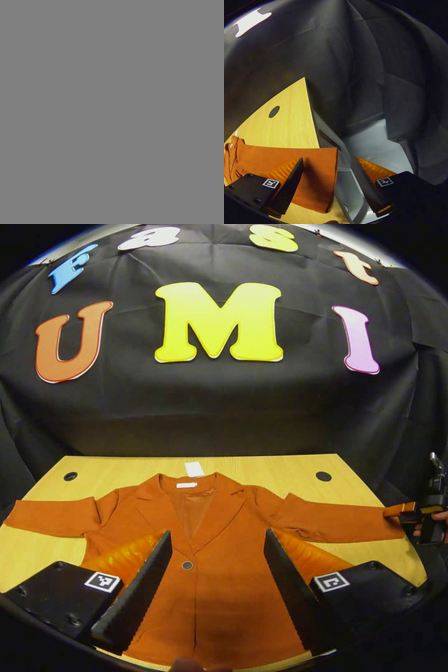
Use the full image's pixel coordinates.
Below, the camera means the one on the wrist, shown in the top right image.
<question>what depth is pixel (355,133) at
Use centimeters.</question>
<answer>93.1 cm</answer>
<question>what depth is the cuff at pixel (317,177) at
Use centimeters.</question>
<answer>10.9 cm</answer>
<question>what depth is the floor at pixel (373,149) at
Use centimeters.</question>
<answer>79.2 cm</answer>
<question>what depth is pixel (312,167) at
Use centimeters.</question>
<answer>12.6 cm</answer>
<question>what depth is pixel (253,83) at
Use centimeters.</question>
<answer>31.3 cm</answer>
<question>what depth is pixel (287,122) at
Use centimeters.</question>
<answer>23.4 cm</answer>
